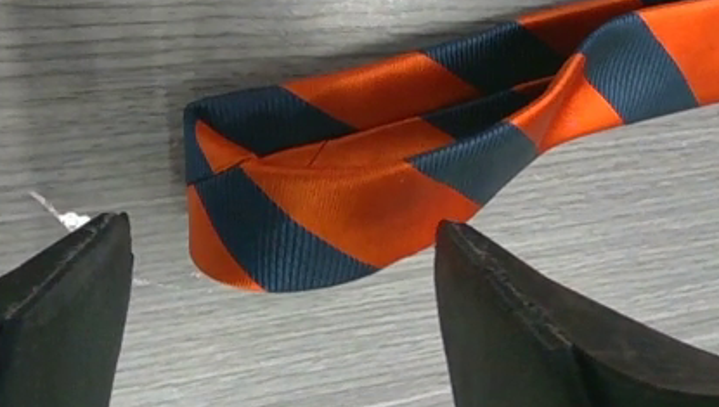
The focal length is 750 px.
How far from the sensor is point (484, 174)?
165 millimetres

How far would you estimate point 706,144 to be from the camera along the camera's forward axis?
23.5 cm

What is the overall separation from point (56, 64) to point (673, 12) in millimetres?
150

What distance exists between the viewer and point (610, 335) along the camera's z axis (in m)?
0.092

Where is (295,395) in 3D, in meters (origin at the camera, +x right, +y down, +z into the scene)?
(-0.019, 0.054, 0.216)

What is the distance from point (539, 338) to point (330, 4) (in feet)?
0.335

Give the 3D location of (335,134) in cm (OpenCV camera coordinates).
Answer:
(-0.6, -1.6, 17.4)

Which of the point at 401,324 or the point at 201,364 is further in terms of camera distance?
the point at 401,324

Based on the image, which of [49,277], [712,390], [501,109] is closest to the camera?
[712,390]

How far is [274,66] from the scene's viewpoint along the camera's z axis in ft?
0.558

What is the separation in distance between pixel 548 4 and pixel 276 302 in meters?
0.104

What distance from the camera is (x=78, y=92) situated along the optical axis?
6.11 inches

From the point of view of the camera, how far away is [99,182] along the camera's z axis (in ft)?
0.544

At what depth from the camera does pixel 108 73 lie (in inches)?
6.13

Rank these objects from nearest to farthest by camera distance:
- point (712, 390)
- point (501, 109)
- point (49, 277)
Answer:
point (712, 390)
point (49, 277)
point (501, 109)

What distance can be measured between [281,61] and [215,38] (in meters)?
0.017

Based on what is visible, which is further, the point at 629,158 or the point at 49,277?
the point at 629,158

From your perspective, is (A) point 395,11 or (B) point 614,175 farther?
(B) point 614,175

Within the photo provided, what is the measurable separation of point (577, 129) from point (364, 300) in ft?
0.238

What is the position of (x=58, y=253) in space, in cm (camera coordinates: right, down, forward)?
(-4.9, 0.8, 12.0)

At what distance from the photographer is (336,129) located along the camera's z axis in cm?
17.3

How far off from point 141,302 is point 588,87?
12.2cm

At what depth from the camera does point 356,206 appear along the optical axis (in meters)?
0.150
